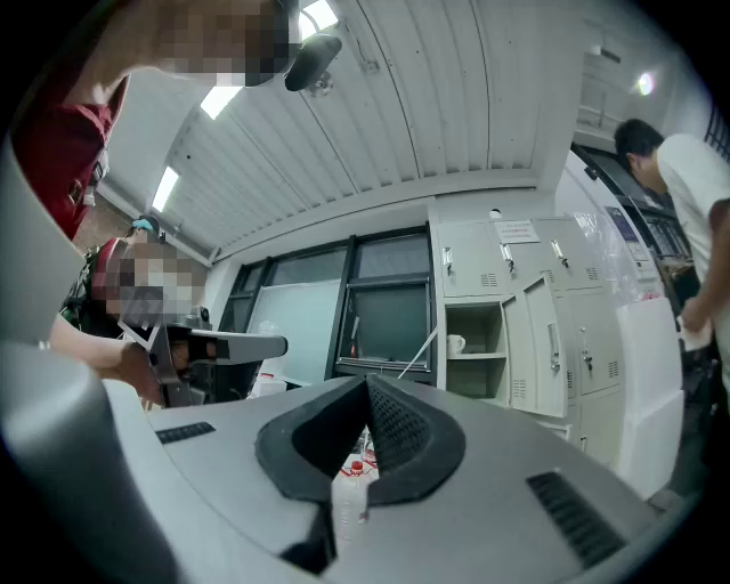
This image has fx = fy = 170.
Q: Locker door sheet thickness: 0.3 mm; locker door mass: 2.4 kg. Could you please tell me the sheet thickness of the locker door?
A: 0.3 mm
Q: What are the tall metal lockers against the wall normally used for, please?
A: Storing belongings securely
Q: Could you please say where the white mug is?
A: The white mug is on a shelf inside the open locker compartment.
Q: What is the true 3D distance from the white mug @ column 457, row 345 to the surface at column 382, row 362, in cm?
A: about 86cm
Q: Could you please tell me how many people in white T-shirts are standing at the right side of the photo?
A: One person
